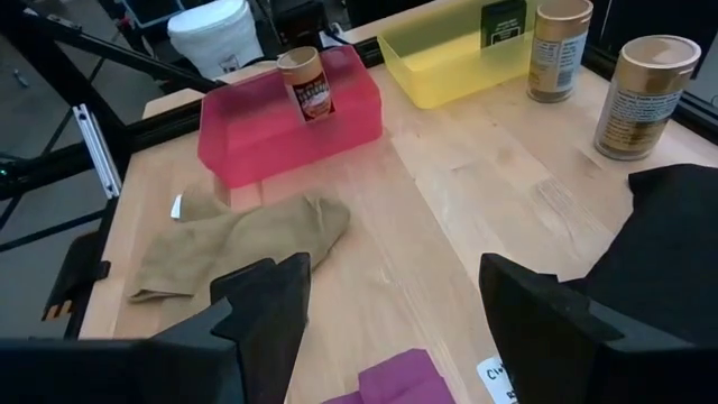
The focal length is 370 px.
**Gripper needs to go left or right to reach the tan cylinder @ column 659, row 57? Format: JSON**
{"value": "right"}

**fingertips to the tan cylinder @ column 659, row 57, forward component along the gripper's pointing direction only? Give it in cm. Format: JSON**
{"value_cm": 25.7}

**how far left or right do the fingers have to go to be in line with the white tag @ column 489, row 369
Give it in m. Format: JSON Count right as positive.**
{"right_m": 0.091}

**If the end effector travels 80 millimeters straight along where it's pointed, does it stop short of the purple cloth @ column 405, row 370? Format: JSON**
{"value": true}

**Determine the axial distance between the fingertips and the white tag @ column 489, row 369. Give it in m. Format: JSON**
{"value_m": 0.128}

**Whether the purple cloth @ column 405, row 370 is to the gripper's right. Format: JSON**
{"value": true}

